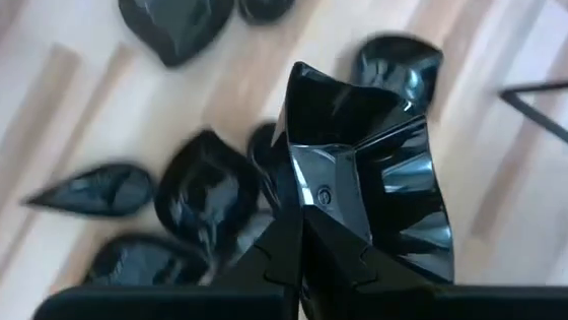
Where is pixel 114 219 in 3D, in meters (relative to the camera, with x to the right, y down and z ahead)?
(-0.151, 0.053, 0.284)

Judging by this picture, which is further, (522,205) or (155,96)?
(522,205)

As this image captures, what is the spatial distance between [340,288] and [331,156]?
8.4cm

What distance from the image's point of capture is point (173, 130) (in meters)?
0.292

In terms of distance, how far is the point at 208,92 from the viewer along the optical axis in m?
0.296

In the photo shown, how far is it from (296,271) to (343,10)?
0.308 meters

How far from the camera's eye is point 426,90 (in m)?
0.315

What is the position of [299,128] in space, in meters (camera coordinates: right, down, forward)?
(0.007, -0.013, 0.142)

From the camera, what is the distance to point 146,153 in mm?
288

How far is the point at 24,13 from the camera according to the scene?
26.0 centimetres

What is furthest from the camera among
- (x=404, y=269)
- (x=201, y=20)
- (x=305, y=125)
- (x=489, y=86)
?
(x=489, y=86)

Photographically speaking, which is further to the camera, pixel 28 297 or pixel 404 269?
pixel 28 297

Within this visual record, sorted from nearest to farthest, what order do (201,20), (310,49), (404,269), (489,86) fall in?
(404,269) < (201,20) < (310,49) < (489,86)

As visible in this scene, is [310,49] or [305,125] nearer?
[305,125]

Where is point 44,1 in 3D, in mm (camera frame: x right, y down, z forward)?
(-199, -131, 262)

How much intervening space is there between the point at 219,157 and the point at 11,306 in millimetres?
220

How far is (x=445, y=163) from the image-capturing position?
354 mm

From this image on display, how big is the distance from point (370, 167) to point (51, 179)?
0.881 ft

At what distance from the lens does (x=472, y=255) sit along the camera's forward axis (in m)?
0.369

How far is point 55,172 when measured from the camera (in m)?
0.273

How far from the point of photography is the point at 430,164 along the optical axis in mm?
146

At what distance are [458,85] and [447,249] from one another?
269 mm

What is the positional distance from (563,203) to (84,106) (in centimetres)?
51.6
